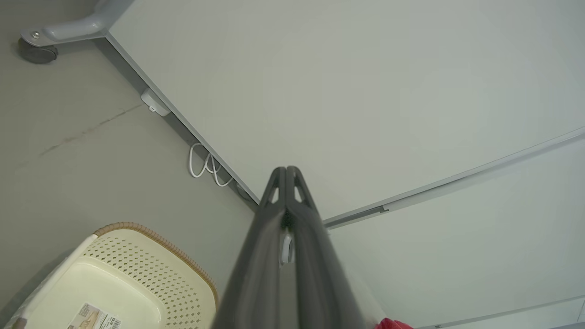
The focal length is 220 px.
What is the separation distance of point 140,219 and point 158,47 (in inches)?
18.22

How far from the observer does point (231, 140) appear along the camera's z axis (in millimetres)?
758

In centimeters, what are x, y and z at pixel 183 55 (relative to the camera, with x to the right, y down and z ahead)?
(-30.2, -28.4, 61.5)

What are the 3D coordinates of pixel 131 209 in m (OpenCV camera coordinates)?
(-0.393, 0.129, 0.534)

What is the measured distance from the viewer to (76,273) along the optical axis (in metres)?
0.385

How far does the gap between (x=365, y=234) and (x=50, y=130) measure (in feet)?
3.533

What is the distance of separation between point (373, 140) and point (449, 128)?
0.231m

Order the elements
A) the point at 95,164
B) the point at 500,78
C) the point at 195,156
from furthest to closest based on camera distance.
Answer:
the point at 195,156
the point at 500,78
the point at 95,164

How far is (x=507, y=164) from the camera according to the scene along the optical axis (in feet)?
2.405

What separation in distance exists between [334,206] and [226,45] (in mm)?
684

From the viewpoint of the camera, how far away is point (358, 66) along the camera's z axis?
60.5 cm

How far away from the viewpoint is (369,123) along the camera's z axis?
695 millimetres

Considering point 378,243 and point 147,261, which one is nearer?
point 147,261

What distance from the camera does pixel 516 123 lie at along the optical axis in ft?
2.150

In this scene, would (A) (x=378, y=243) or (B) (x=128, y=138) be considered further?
(A) (x=378, y=243)

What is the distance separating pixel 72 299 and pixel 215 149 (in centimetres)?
51.5

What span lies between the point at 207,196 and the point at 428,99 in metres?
0.766

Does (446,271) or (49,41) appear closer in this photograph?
(49,41)

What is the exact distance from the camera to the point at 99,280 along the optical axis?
41.1 cm

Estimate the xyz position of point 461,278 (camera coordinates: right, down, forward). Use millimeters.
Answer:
(887, 634, 1126)

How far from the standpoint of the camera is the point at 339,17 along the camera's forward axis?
1.788 ft

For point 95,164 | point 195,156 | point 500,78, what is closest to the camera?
point 95,164

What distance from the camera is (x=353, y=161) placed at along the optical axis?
0.776 m
